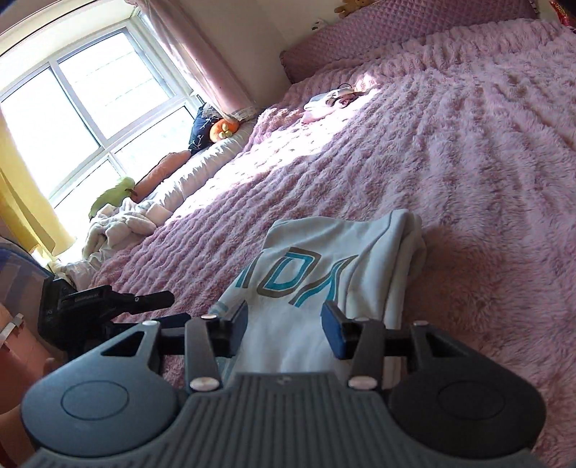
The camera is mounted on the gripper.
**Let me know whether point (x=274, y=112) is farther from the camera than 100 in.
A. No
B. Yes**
A.

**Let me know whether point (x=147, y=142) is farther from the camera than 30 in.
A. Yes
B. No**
A.

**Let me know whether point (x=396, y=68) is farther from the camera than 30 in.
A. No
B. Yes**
B.

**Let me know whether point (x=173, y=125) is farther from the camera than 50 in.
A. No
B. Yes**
B.

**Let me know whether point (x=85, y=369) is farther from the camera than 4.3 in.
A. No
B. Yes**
A.

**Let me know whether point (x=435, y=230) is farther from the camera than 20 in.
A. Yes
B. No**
B.

